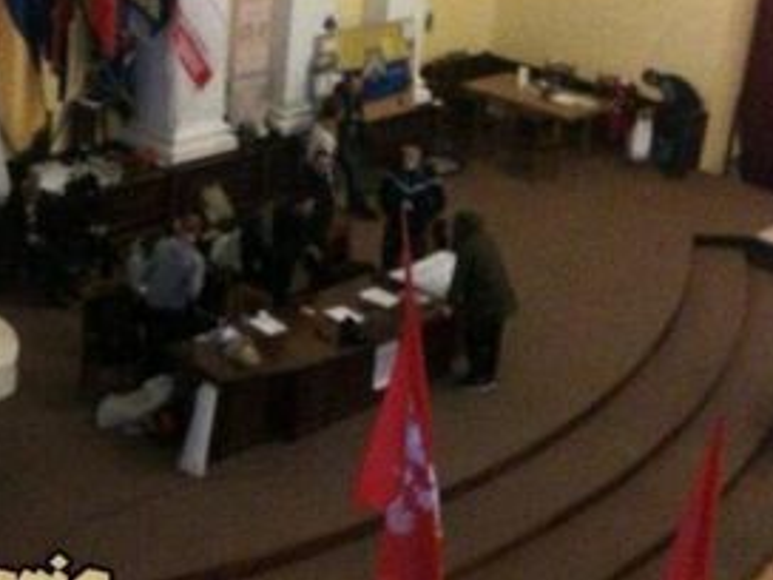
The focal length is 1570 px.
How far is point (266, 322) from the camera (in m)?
10.016
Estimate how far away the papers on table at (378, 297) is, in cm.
1063.3
